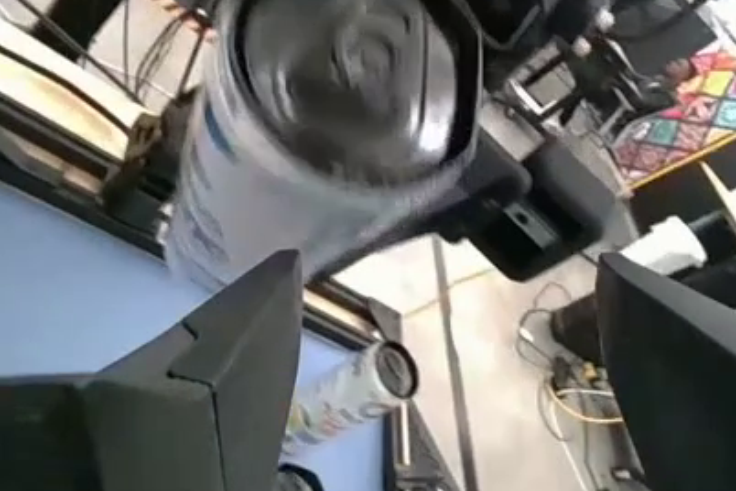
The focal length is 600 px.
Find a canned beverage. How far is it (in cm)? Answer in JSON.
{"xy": [332, 134], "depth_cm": 12.0}
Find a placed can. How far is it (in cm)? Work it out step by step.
Location: (372, 383)
Opposite edges: (327, 373), (360, 424)
Size in pixels = √((360 − 327)² + (424 − 373)²) = 61 px
Actual size ≈ 5.3 cm
Depth = focal length × actual size ÷ size in pixels = 600 × 5.3 ÷ 61 = 52.1 cm
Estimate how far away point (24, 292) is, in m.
0.471
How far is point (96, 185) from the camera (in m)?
0.561
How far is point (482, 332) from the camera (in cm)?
276.4
